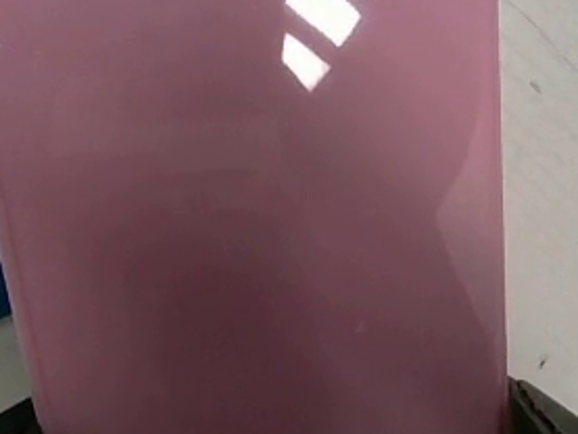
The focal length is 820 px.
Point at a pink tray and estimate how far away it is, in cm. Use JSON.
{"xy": [220, 1], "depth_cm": 10.2}
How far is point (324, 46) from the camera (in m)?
0.107
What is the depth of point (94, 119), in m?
0.104
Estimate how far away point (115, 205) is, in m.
0.108
